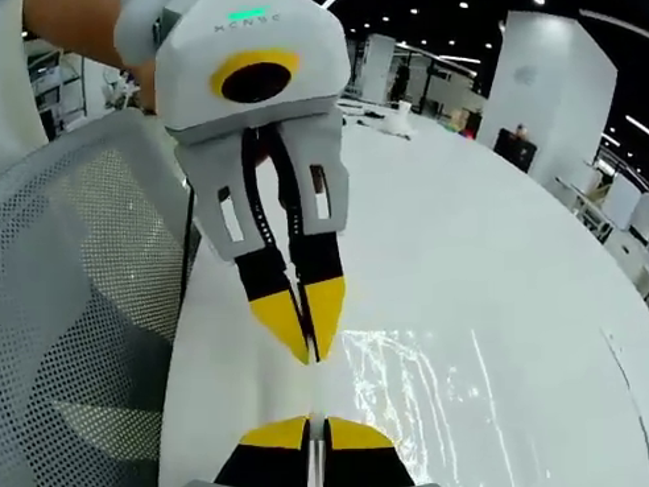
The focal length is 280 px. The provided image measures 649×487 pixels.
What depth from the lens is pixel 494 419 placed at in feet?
0.52

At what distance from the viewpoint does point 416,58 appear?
15.102 feet

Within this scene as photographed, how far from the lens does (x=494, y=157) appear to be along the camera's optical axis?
3.455 ft

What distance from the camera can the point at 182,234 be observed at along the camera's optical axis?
0.28 meters

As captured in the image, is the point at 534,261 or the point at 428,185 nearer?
the point at 534,261

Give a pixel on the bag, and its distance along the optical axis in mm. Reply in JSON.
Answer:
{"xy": [446, 392], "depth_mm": 176}

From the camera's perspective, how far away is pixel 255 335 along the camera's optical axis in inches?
7.66

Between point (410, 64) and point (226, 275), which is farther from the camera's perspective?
point (410, 64)

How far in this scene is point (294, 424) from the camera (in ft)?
0.29

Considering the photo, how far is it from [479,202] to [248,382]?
53.7 cm

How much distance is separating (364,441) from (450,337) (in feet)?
0.58

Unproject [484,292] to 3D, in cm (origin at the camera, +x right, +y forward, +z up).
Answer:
(18.6, 28.0, -5.0)

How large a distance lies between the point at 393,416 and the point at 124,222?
27.4 centimetres

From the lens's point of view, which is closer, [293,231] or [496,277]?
[293,231]

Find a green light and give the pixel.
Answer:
[247, 13]

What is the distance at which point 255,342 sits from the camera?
0.623 ft

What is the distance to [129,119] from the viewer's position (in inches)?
8.60

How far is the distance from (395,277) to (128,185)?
0.28 metres

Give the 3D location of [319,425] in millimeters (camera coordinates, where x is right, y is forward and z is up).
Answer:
(-1, 102, -79)
